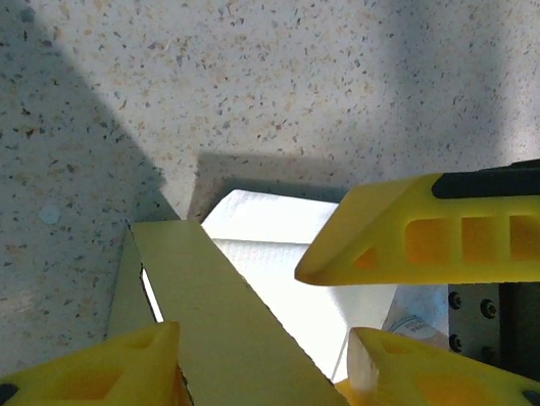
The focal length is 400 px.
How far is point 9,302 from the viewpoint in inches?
6.11

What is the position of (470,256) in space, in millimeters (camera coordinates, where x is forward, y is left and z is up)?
(92, -46, -12)

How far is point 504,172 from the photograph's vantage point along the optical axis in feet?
0.304

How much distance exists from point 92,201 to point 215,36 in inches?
3.39

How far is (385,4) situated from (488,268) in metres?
0.172

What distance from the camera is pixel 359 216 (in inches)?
3.94

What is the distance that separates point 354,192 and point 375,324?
205 millimetres

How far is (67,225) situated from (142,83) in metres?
0.065

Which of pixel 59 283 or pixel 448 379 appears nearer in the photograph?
pixel 448 379

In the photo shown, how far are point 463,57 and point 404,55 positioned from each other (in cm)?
5.9

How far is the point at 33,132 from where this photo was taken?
141 mm

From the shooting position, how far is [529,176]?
9.2 centimetres

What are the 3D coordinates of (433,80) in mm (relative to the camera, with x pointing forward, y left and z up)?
(253, -104, 78)

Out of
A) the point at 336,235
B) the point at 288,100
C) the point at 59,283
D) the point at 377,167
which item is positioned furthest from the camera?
the point at 377,167

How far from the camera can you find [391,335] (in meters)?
0.083

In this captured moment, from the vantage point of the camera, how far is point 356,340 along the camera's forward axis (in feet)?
0.272

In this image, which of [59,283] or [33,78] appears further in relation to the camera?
[59,283]

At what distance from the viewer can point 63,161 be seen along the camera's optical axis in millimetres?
150

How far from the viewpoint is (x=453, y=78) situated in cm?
26.4

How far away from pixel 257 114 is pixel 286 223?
0.202 feet

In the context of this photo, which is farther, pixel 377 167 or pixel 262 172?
pixel 377 167

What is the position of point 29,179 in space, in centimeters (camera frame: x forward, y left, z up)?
(14.5, 9.0, 0.9)

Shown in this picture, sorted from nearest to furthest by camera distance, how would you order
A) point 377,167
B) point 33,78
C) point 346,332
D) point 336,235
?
1. point 336,235
2. point 33,78
3. point 377,167
4. point 346,332
